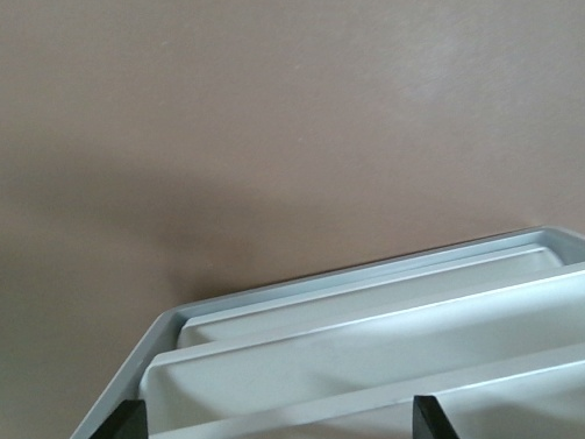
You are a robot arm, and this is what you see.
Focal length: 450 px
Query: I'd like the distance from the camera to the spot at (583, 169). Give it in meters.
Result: 0.301 meters
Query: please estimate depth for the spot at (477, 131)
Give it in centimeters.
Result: 29.8 centimeters
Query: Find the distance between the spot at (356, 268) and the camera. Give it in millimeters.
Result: 316 millimeters
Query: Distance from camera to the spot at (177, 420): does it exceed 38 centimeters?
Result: no
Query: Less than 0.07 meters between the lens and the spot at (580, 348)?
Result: no
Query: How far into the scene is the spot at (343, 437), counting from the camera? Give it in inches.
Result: 6.6 inches
